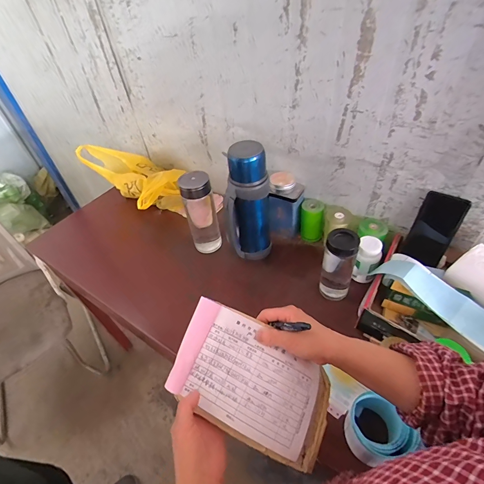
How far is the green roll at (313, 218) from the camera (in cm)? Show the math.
Opposite edges: (312, 198), (310, 243)
Real span across the view: about 12.2 cm
Span in the image = sqrt((312 - 310)^2 + (243 - 198)^2) = 45 px
Focal length: about 300 px
Depth = focal length * real span / span in the image = 300 * 12.2 / 45 = 81.3 cm
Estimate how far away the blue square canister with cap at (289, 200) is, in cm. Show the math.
Opposite edges: (286, 171), (284, 237)
Real span across the view: about 18.4 cm
Span in the image = sqrt((286 - 284)^2 + (237 - 171)^2) = 66 px
Depth = focal length * real span / span in the image = 300 * 18.4 / 66 = 83.6 cm
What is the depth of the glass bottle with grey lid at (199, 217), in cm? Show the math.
Opposite edges: (191, 171), (211, 253)
Real span across the view: about 21.8 cm
Span in the image = sqrt((211 - 191)^2 + (253 - 171)^2) = 84 px
Depth = focal length * real span / span in the image = 300 * 21.8 / 84 = 77.9 cm
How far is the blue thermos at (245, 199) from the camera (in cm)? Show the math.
Opposite edges: (245, 140), (248, 260)
Real span across the view: about 28.8 cm
Span in the image = sqrt((248 - 245)^2 + (260 - 140)^2) = 120 px
Depth = focal length * real span / span in the image = 300 * 28.8 / 120 = 72.0 cm
